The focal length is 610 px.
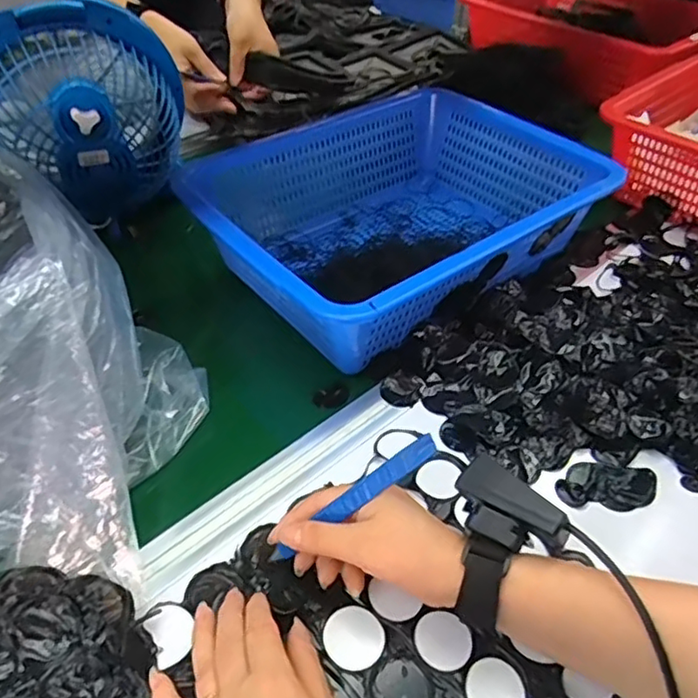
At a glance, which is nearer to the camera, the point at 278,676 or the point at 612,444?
the point at 278,676

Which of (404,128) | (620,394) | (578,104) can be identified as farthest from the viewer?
(578,104)

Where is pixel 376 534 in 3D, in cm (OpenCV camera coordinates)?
(1.7, 11.4, 37.5)

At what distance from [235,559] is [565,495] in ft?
0.843

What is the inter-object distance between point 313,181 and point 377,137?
0.100m

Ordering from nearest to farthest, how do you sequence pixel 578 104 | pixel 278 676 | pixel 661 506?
pixel 278 676 → pixel 661 506 → pixel 578 104

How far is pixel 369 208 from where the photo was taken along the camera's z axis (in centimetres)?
76.0

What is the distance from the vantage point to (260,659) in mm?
346

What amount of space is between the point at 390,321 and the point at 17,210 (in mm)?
292

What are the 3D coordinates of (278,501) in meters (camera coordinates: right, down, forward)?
(-0.054, 0.117, 0.469)

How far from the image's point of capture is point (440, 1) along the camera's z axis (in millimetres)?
1149

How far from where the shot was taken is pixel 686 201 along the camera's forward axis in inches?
27.63

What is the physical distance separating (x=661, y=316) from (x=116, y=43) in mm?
605

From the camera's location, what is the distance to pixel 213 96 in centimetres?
82.6

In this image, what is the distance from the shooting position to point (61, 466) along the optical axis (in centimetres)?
38.2

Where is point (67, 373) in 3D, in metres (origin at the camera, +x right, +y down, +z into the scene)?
(-0.170, 0.015, 0.369)

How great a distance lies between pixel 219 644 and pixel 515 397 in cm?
31.3

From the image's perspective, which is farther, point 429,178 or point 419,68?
point 419,68

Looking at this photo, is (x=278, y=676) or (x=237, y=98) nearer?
(x=278, y=676)

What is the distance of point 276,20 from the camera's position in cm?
111.4

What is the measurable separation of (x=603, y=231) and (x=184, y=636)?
62.1 centimetres

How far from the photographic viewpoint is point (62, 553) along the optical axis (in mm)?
389

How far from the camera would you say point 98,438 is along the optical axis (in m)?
0.381
